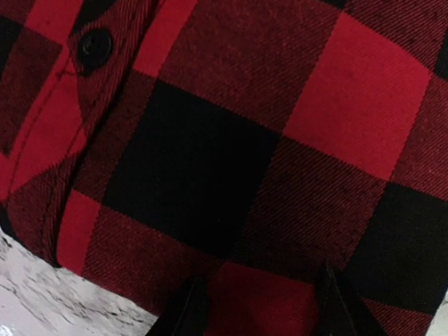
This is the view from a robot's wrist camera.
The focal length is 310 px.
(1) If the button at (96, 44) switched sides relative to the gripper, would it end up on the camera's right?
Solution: yes
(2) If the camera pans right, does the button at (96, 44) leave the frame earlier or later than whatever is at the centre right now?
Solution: earlier
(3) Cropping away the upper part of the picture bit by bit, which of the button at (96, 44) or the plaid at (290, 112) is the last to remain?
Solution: the plaid
